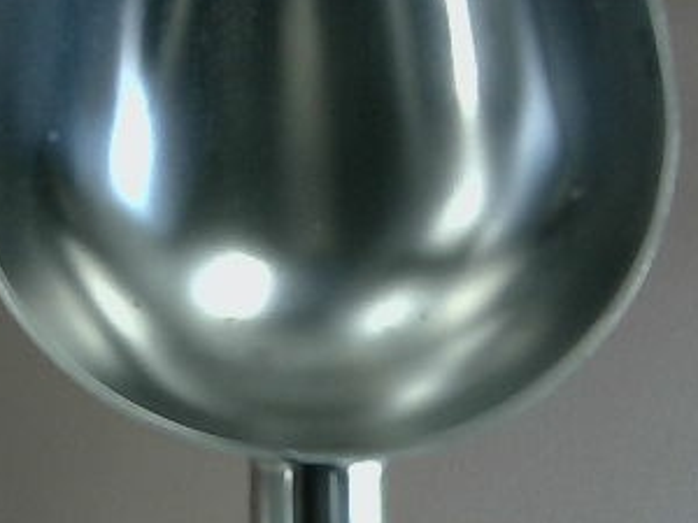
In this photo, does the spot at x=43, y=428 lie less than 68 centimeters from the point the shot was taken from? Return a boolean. True
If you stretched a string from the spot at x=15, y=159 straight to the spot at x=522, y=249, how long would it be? It comes to 6.4 centimeters.
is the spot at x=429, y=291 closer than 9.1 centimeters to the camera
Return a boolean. False
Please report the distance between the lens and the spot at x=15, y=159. About 13.0 centimeters.
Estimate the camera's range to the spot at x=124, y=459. Looks like 37.2 centimeters.
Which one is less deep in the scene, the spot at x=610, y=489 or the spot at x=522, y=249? The spot at x=522, y=249 is closer.
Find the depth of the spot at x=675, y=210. It's roughly 41.8 centimeters from the lens.
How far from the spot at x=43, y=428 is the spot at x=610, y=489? It comes to 20.8 centimeters.
